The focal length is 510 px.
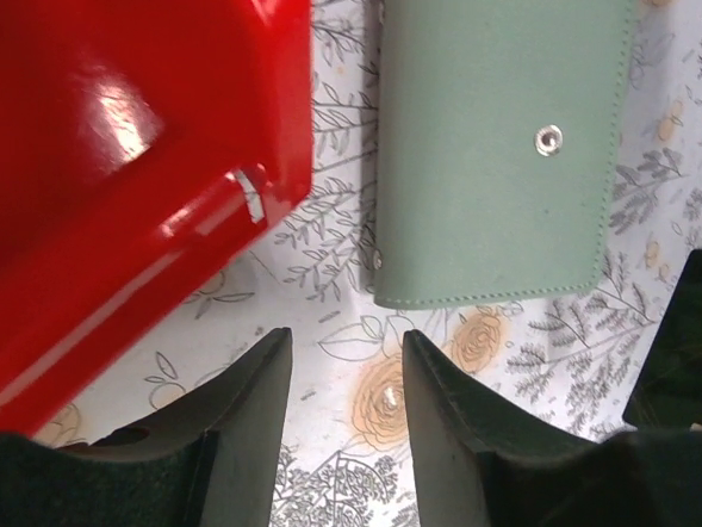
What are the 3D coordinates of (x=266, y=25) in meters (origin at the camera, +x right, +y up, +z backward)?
(-0.010, 0.029, -0.063)

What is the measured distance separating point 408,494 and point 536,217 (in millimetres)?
126

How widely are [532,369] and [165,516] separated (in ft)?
0.68

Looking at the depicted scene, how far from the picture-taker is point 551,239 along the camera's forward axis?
6.49 inches

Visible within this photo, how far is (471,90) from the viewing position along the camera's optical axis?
0.481 feet

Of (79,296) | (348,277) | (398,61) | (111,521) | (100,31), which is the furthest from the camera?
(348,277)

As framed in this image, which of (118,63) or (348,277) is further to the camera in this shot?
(348,277)

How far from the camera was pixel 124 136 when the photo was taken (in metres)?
0.13

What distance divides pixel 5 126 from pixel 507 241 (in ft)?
0.45

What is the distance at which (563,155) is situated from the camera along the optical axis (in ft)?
0.52

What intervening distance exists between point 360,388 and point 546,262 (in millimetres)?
78

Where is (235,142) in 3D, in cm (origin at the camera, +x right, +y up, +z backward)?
(-2.2, 2.3, -9.8)

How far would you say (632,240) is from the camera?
24.8 centimetres

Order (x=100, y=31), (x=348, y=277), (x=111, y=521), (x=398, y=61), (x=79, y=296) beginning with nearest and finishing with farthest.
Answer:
(x=111, y=521), (x=79, y=296), (x=100, y=31), (x=398, y=61), (x=348, y=277)

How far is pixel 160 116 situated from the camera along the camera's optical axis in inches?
5.05

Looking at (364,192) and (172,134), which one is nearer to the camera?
(172,134)

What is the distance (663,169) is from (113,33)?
9.61 inches

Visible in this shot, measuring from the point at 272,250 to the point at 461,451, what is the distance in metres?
0.10

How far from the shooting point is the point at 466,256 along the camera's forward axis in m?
0.16

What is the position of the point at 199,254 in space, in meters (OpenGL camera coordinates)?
(-0.031, 0.002, -0.104)

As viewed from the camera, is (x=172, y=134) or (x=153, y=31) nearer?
(x=153, y=31)

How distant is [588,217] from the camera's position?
16.6cm

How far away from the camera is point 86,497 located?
0.04 meters
